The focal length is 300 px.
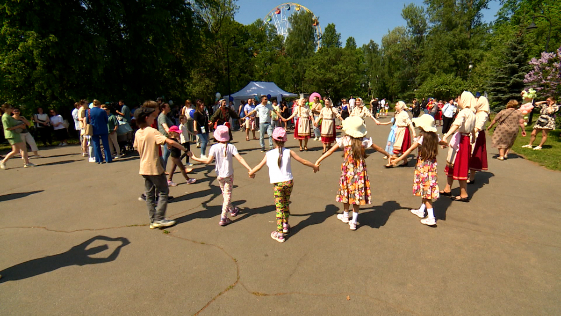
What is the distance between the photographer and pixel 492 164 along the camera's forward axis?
915cm

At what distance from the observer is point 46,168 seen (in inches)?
380

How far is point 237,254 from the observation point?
13.5ft

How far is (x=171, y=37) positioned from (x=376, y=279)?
1907 cm

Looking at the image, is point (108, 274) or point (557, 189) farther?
point (557, 189)

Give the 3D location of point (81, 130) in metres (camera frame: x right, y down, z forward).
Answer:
(-7.77, -1.06, 11.60)

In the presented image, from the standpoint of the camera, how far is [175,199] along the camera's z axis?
6.45 metres

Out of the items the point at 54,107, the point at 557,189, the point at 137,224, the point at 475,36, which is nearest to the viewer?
the point at 137,224

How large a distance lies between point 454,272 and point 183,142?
22.6ft

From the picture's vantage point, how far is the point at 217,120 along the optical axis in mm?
9711

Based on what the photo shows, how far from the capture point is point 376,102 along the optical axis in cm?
2856

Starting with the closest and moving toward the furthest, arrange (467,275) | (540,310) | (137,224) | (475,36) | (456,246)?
(540,310) → (467,275) → (456,246) → (137,224) → (475,36)

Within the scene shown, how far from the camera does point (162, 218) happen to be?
16.5 ft

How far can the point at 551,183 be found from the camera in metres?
7.19

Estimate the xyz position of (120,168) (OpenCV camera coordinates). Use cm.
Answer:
(-504, 34, 938)

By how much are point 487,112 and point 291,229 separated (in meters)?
5.26

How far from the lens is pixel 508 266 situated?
3785mm

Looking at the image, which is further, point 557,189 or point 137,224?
point 557,189

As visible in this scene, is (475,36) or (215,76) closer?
(215,76)

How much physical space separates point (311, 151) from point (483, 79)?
28282 millimetres

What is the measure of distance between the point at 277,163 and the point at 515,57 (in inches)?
958

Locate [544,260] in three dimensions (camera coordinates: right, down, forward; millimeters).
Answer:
(3482, 1348, 3920)

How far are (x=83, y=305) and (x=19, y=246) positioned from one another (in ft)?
7.33
